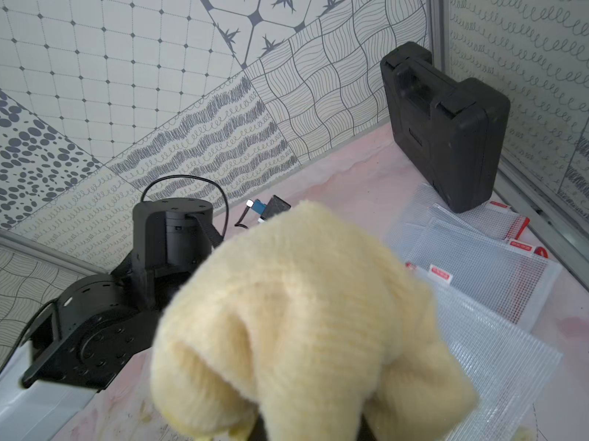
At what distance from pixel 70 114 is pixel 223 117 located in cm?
30.4

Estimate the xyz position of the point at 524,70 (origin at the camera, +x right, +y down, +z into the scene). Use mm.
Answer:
(345, -210, 352)

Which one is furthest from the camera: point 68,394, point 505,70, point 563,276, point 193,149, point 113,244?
point 113,244

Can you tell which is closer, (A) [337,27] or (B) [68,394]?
(B) [68,394]

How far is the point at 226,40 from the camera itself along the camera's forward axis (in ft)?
1.562

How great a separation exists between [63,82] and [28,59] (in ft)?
0.163

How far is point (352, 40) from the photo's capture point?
0.503 meters

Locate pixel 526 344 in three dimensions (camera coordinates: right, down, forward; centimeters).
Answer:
(29.0, 14.5, 29.7)

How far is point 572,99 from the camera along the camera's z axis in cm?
30.0

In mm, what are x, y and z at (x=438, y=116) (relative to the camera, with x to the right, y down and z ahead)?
(189, -127, 314)

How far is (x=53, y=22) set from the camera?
429 millimetres

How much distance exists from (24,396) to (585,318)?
55.1 cm

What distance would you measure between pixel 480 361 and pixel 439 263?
133 millimetres

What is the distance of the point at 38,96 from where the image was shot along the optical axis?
19.75 inches

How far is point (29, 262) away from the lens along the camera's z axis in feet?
2.470

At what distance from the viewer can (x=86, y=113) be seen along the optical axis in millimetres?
533

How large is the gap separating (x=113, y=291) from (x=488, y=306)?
0.445 meters

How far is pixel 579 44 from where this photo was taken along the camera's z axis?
26.8 centimetres

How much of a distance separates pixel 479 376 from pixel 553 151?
1.092 feet

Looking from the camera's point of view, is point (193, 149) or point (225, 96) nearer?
point (225, 96)

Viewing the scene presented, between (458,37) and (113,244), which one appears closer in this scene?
(458,37)

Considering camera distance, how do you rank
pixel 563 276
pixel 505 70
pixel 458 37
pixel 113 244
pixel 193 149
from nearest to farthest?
pixel 563 276 < pixel 505 70 < pixel 458 37 < pixel 193 149 < pixel 113 244

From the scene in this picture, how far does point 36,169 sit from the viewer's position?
0.602 m
